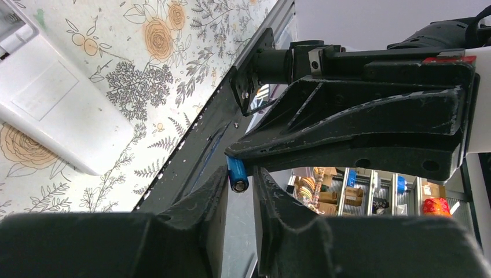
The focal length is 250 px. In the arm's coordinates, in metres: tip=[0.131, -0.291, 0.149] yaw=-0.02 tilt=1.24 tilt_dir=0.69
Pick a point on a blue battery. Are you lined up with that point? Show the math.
Blue battery: at (237, 176)
Spot straight below the gripper: (106, 151)
Offset right in the picture ≈ -0.008 m, ignoring height (the point only appears right of the landing spot because of the viewpoint)
Offset up in the picture ≈ 0.000 m
Picture right, in the arm's axes = (cos(yaw), sin(yaw)) = (cos(-0.02), sin(-0.02)) = (1.000, -0.020)
Picture up, in the arm's axes = (-sin(yaw), cos(yaw)) = (0.020, 1.000)
Move = offset right × picture right + offset up × picture up = -0.008 × (1.000, -0.020) + 0.000 × (0.020, 1.000) = (-0.008, 0.000) m
Target = tip + move = (0.131, -0.291) + (-0.008, 0.000) = (0.123, -0.291) m
Distance to move = √((-0.008)² + 0.000²) = 0.008 m
Lined up (within 0.02 m)? 0.008 < 0.02, so yes
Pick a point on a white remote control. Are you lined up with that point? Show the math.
White remote control: at (55, 107)
Spot straight below the gripper: (106, 151)
Offset right in the picture ≈ -0.033 m
Offset up in the picture ≈ 0.037 m
Picture right, in the arm's axes = (cos(yaw), sin(yaw)) = (cos(-0.02), sin(-0.02)) = (1.000, -0.020)
Picture up, in the arm's axes = (-sin(yaw), cos(yaw)) = (0.020, 1.000)
Move = offset right × picture right + offset up × picture up = -0.033 × (1.000, -0.020) + 0.037 × (0.020, 1.000) = (-0.032, 0.038) m
Target = tip + move = (0.131, -0.291) + (-0.032, 0.038) = (0.099, -0.253) m
Distance to move = √((-0.032)² + 0.038²) = 0.050 m
Lined up (within 0.02 m)? 0.050 ≥ 0.02, so no
